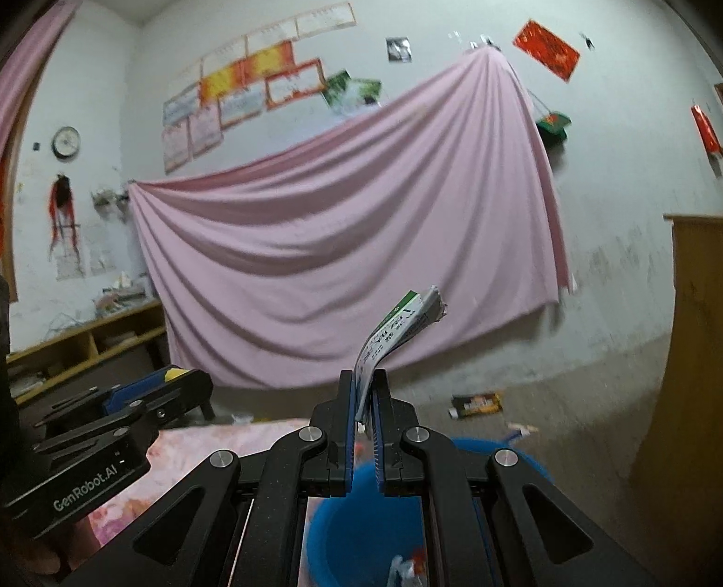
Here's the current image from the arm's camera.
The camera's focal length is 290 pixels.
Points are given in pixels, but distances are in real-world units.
Question: How distant is pixel (270, 262) from pixel (515, 192)?
Answer: 99.6 cm.

Question: In this picture, how far from the camera is pixel (194, 316)?
Answer: 113.1 cm.

Question: Give the depth of pixel (536, 300) relative to the camera.
Answer: 95.7 cm.

Question: Estimate the camera's range to pixel (215, 412).
Answer: 136.9 cm.

Question: Determine the distance from pixel (344, 250) to pixel (491, 101).
Answer: 87.2 cm.

Question: Straight-line distance, pixel (194, 316) to pixel (536, 300)?
Answer: 144.0 cm.

Question: What's the distance from my viewpoint to pixel (344, 250)?
Answer: 107.8 cm.

Question: Which one's nearer, pixel (515, 192) or pixel (270, 262)?
Answer: Pixel (515, 192).

